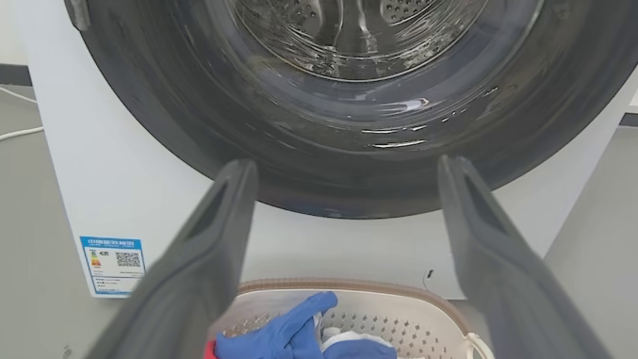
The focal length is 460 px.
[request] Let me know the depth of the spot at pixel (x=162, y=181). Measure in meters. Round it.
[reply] 0.52m
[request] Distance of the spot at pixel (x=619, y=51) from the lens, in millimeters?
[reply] 379mm
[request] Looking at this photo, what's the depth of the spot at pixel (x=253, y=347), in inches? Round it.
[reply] 18in
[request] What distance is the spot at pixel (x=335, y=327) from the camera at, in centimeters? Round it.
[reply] 57cm
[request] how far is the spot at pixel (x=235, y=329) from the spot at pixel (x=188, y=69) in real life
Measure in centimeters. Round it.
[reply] 28cm
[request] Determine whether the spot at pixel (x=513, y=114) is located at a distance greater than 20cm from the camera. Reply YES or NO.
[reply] YES
